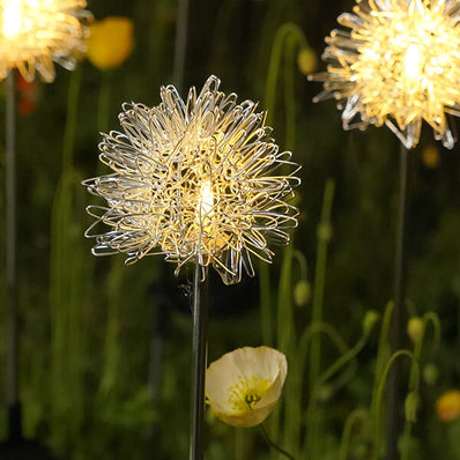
closer: the metal light stake at (12, 268) or the wire dandelion sphere at (193, 183): The wire dandelion sphere
closer: the small yellow flower at (245, 385) or the thin dark stem rod at (162, 266): The small yellow flower
the wire dandelion sphere at (193, 183) width, estimated: 0.15 m
depth at the glowing dandelion-shaped lamp at (7, 41): 1.29 m
the small yellow flower at (245, 385) aperture needed: 0.07 m
